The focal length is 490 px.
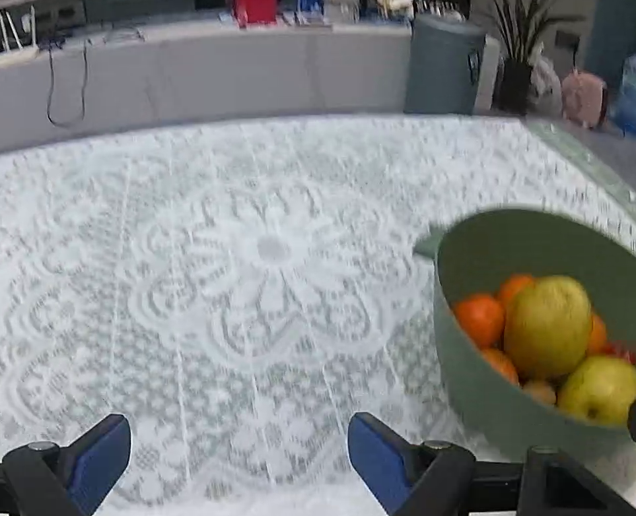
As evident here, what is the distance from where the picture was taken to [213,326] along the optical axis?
350mm

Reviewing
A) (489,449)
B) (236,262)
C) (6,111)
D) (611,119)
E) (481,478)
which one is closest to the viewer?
(481,478)

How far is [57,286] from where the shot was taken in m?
0.370

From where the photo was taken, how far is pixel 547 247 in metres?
0.363

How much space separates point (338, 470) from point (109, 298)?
22.3 centimetres

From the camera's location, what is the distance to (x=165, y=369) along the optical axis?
31.7 cm

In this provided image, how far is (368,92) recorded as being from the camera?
1.749 metres

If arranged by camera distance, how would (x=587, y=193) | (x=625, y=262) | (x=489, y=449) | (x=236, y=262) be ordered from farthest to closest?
(x=587, y=193) > (x=236, y=262) > (x=625, y=262) > (x=489, y=449)

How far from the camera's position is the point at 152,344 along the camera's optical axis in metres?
0.333

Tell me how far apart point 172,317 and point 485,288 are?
9.46 inches

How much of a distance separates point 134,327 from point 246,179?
0.755 feet

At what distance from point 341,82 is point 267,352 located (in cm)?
153.6

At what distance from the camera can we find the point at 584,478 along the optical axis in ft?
0.257

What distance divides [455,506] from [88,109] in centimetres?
171.3

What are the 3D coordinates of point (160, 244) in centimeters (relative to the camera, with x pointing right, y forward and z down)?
(-13.9, 42.3, -1.3)

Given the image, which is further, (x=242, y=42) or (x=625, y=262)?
(x=242, y=42)

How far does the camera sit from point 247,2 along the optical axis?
1.548 m

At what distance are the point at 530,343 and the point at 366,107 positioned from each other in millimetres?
1625

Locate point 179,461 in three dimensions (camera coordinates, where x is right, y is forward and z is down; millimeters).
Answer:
(-79, 263, 119)

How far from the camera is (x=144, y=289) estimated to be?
37.6cm

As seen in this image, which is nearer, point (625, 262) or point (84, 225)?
point (625, 262)

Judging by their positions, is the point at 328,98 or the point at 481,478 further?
the point at 328,98

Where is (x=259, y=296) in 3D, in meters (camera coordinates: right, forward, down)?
(-0.045, 0.380, 0.030)
